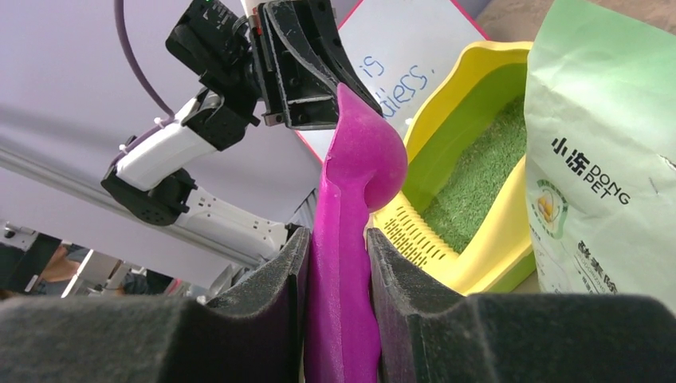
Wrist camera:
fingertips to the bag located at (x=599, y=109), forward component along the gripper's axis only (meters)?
Something like 0.093 meters.
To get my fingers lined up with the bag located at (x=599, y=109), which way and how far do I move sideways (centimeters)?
16.0 centimeters right to line up with the bag located at (x=599, y=109).
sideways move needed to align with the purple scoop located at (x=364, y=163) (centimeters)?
Just about 1.1 centimeters right.
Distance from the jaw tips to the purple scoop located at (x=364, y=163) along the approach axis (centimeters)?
Close to 3.3 centimeters.
